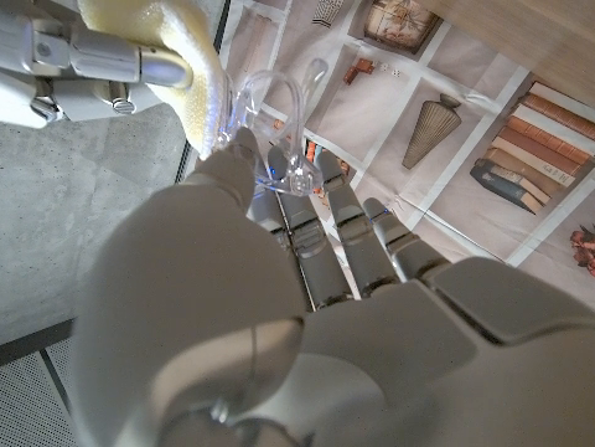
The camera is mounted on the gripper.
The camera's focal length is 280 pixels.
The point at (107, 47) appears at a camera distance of 13.8 cm.
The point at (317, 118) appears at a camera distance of 65.9 cm.
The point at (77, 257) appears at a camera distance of 104.4 cm.
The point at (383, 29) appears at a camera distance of 55.9 cm.
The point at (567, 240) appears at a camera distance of 44.0 cm.
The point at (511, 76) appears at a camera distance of 46.1 cm.
